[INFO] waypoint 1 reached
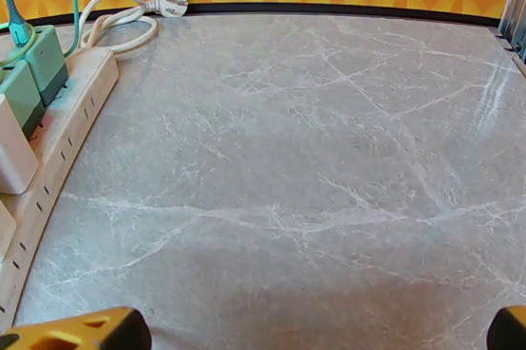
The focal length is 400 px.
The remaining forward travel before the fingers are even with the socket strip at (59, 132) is 13.4cm.
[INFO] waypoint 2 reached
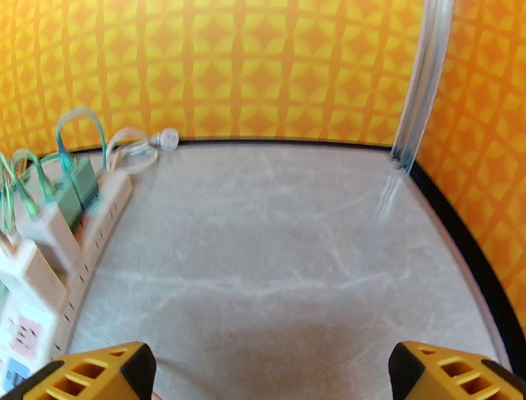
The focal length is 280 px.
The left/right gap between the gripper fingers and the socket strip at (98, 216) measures 17.7cm to the left.
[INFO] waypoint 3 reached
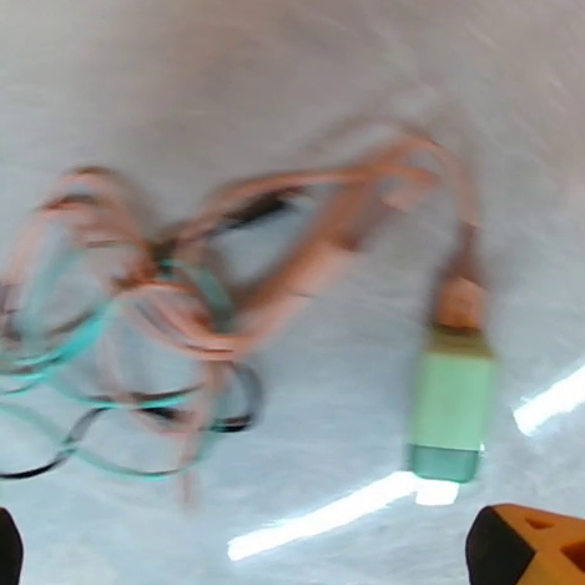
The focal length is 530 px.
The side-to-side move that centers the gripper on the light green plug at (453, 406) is 6.6cm to the right.
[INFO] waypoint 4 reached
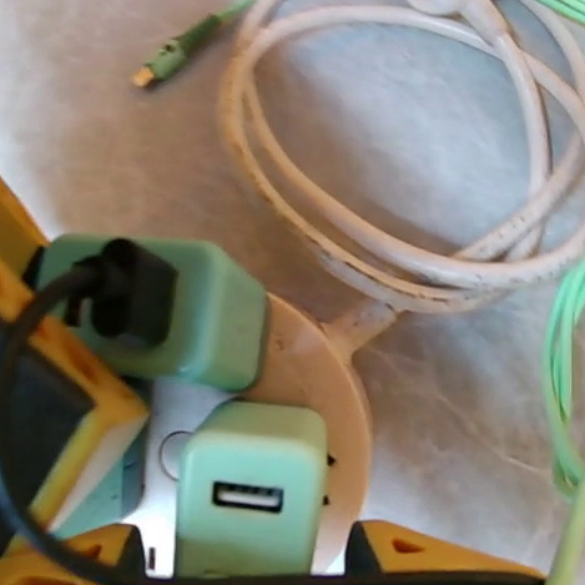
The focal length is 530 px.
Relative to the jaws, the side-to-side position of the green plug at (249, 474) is 0.1cm to the left.
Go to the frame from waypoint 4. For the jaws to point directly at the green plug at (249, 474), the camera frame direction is up.
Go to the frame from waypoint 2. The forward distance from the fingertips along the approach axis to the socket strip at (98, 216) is 15.4cm.
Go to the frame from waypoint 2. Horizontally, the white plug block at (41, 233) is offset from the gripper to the left.
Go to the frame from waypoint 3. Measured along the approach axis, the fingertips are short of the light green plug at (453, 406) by 6.0cm.
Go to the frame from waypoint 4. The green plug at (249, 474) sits 8.4cm from the camera.
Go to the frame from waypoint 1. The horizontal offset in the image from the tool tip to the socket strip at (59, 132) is 17.0cm to the left.
